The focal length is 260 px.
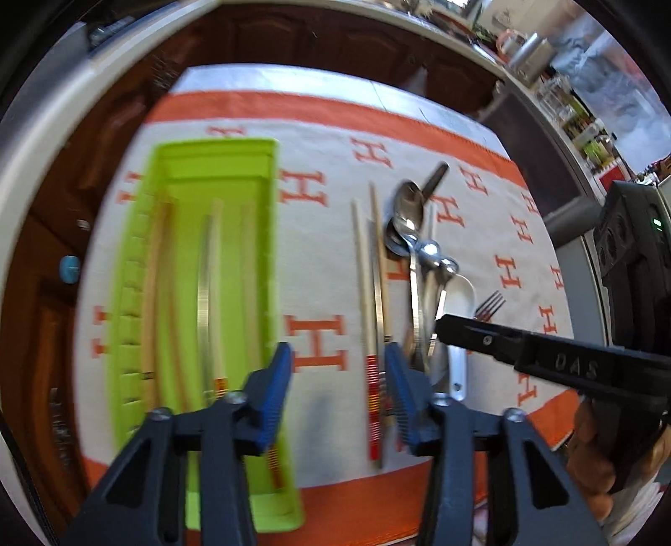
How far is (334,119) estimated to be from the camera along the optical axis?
11.49 inches

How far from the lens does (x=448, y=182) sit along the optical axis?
1.011 feet

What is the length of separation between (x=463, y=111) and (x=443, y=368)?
1.137 m

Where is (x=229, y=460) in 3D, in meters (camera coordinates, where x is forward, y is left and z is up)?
(0.051, 0.027, -0.045)

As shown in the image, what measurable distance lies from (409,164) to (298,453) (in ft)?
1.107

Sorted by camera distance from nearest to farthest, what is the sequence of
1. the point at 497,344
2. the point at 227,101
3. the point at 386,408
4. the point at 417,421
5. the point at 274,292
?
the point at 417,421 → the point at 497,344 → the point at 274,292 → the point at 386,408 → the point at 227,101

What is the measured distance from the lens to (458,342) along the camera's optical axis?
0.139m

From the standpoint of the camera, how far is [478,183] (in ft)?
1.089

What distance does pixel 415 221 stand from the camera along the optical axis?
9.66 inches

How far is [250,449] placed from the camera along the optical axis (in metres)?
0.064

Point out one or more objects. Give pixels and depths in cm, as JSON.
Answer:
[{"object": "lime green tray", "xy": [218, 168], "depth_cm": 20.8}]

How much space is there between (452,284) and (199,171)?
0.273 metres

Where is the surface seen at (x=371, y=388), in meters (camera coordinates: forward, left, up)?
(0.196, -0.030, -0.084)

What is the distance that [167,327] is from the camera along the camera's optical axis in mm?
168

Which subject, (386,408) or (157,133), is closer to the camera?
(386,408)

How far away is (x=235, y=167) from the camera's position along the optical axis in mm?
212

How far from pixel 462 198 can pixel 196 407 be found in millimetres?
376

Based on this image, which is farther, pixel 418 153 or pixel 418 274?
pixel 418 153
